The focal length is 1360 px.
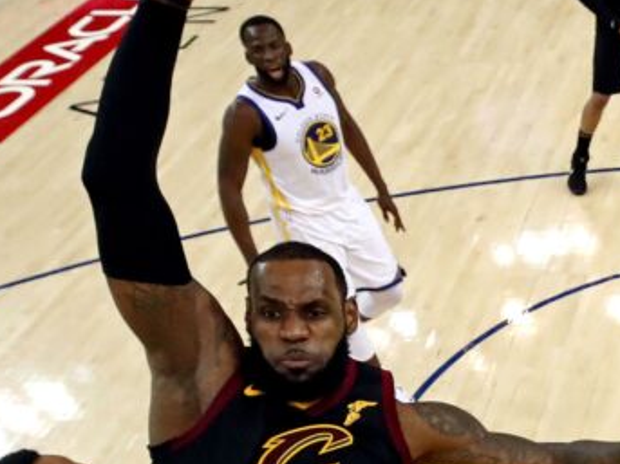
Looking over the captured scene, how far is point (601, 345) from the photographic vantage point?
6.17 m

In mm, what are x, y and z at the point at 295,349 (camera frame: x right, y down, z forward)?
(-27, 223, 2582)

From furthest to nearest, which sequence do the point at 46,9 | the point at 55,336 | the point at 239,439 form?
the point at 46,9, the point at 55,336, the point at 239,439

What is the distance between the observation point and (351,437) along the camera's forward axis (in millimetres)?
2591

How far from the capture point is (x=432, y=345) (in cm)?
633

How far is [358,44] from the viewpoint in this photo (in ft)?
32.9

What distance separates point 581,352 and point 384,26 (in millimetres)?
4753

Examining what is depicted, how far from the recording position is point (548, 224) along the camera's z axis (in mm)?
7257

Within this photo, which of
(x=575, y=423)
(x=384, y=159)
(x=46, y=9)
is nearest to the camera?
(x=575, y=423)

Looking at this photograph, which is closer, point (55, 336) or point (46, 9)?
point (55, 336)

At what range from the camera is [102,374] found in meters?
6.47

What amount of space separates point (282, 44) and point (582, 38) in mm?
4708

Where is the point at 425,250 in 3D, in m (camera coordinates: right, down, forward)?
(0.61, 0.10, 7.18)

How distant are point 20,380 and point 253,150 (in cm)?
181

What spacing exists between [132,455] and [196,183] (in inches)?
106

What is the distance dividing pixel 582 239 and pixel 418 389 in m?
1.56

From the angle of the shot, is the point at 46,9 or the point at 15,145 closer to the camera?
the point at 15,145

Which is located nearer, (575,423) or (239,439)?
(239,439)

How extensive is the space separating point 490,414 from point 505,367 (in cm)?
37

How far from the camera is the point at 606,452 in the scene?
9.03ft

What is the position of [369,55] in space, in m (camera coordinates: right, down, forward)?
(0.43, -1.29, 9.82)

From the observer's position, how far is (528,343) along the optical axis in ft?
20.5

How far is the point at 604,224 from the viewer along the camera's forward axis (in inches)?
283
